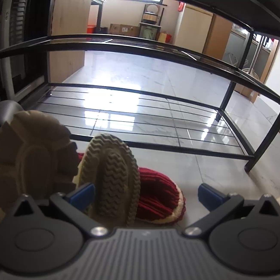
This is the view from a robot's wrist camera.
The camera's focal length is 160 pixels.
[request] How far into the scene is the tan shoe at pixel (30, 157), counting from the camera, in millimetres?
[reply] Approximately 119 mm.
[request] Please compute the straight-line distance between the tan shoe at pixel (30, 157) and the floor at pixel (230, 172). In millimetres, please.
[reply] Approximately 467 mm.
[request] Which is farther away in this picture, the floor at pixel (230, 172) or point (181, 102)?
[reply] Point (181, 102).
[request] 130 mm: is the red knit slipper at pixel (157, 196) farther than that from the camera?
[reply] Yes.
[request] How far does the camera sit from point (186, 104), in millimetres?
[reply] Approximately 694 mm.
